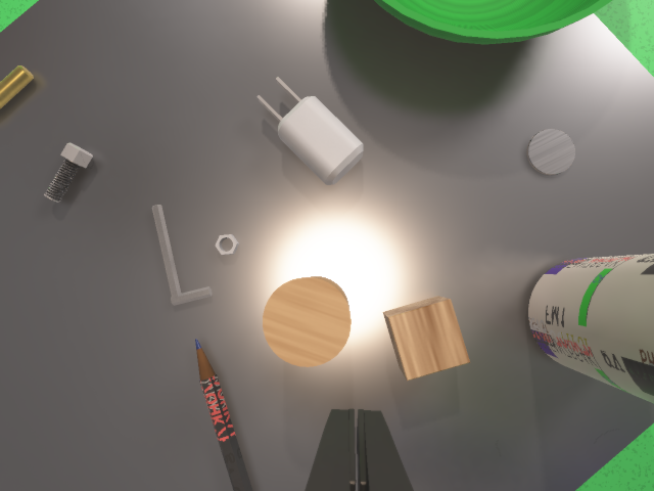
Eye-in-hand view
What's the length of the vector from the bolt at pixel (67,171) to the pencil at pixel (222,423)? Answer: approx. 146 mm
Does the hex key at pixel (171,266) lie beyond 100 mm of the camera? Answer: yes
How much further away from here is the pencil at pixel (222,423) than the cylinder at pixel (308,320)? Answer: approx. 49 mm
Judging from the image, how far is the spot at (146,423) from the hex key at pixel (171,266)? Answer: approx. 79 mm
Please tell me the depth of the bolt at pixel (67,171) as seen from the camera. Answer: approx. 233 mm
